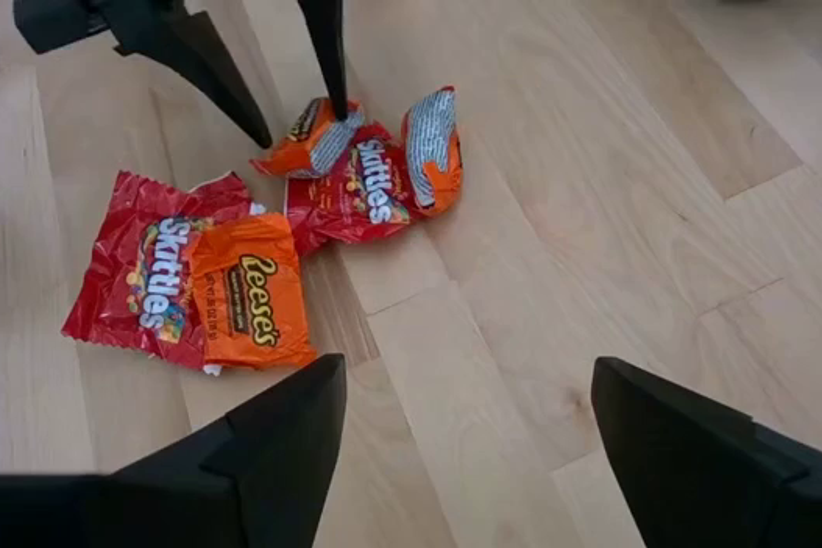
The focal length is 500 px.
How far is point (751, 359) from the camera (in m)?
0.22
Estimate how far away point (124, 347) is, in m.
0.23
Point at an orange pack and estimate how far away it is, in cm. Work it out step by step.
Pixel: (244, 258)
Opposite edges: (236, 222), (262, 368)
Span in the image = sqrt((262 - 236)**2 + (368 - 222)**2) = 148 px
Physical span ~ 6.7 cm
Distance = focal length * physical span / span in the image = 500 * 6.7 / 148 = 22.6 cm
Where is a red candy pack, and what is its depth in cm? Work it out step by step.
Pixel: (133, 313)
Opposite edges: (132, 347), (180, 191)
Span in the image = sqrt((180 - 132)**2 + (347 - 191)**2) = 163 px
Physical span ~ 7.8 cm
Distance = focal length * physical span / span in the image = 500 * 7.8 / 163 = 23.9 cm
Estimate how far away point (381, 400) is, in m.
0.23
